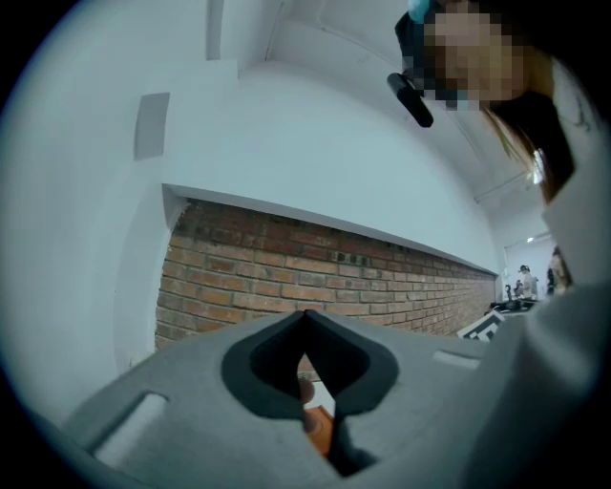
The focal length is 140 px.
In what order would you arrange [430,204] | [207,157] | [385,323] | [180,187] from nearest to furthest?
[180,187] → [207,157] → [385,323] → [430,204]

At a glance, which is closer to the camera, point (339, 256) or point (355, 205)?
point (355, 205)

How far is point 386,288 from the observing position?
0.69 meters

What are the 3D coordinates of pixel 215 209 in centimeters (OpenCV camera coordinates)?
(-37.4, -13.7, 53.3)

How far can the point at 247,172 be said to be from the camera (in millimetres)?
451

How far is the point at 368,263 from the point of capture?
0.69m

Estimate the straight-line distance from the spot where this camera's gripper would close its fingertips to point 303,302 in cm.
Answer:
47.8

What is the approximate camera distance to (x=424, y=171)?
3.180 ft

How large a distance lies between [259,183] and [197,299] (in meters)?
0.47

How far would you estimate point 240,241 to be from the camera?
0.54 meters

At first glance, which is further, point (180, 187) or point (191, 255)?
point (191, 255)

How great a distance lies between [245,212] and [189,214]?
24.0cm

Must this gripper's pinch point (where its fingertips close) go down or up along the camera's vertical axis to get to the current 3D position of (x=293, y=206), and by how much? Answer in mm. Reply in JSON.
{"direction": "up", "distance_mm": 175}

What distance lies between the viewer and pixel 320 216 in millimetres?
521

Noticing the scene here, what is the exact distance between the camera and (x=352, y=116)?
2.650ft

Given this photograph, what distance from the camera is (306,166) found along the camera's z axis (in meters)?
0.54

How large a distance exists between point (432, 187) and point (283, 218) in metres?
1.28

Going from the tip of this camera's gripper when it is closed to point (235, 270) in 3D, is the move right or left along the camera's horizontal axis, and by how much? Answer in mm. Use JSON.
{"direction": "left", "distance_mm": 271}

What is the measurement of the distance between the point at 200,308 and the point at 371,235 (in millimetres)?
773

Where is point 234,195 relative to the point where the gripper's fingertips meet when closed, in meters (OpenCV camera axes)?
(-0.238, -0.206, 0.315)

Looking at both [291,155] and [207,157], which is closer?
[207,157]

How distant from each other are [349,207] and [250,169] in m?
0.40

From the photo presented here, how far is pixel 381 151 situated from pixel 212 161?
94.2 centimetres

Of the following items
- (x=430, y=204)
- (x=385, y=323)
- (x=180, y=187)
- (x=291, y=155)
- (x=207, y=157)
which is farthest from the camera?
(x=430, y=204)

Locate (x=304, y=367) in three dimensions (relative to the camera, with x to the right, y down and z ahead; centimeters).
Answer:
(-0.6, 50.3, 47.3)

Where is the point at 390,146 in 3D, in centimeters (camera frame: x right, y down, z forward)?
(63.0, -71.0, 85.4)

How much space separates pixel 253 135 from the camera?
0.50m
